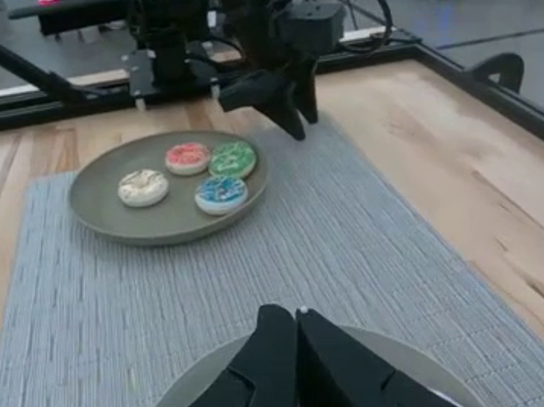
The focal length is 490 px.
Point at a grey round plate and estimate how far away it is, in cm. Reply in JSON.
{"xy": [164, 224], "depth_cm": 45.6}
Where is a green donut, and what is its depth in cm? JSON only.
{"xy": [233, 157], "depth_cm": 51.9}
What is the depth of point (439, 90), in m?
0.65
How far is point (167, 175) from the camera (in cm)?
52.5
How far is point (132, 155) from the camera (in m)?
0.54
